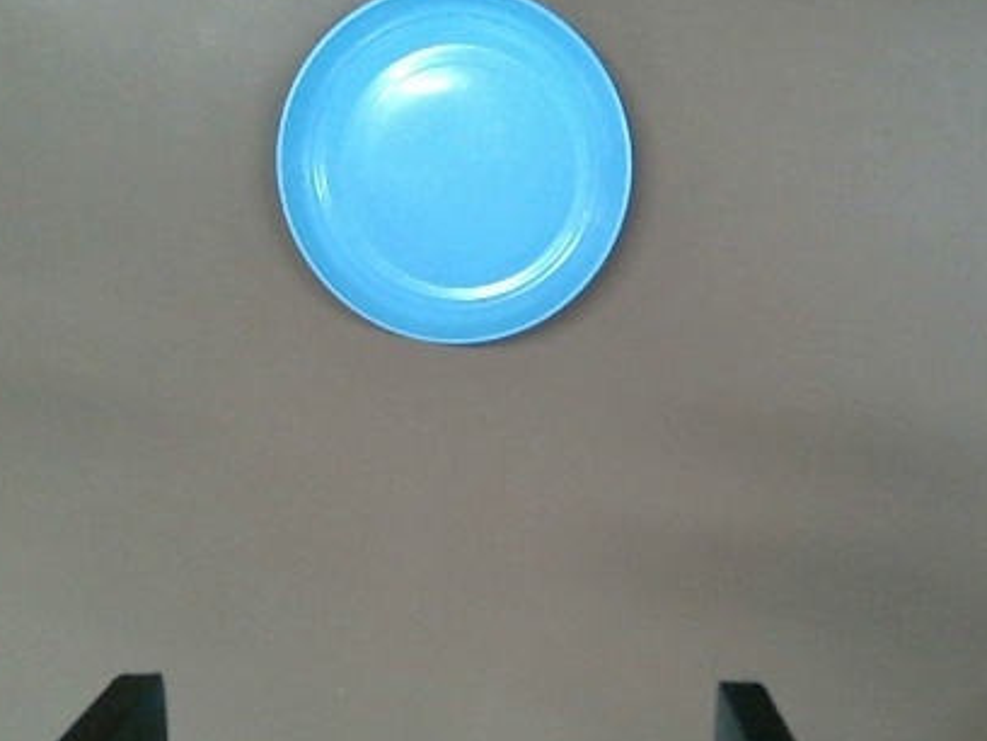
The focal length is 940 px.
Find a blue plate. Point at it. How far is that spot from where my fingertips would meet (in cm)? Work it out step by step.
Where the fingertips would meet: at (449, 703), depth: about 16.4 cm
Blue plate: at (456, 161), depth: about 53.8 cm
Forward = object depth - fingertip depth = 53.8 - 16.4 = 37.4 cm
Right of the fingertips: about -2.1 cm
Down from the fingertips: about -17.5 cm
Total distance = sqrt(forward^2 + right^2 + down^2) = sqrt(37.4^2 + (-2.1)^2 + (-17.5)^2) = 41.3 cm
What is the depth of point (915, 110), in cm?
52.5
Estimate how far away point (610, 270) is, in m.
0.553
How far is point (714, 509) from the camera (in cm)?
58.2
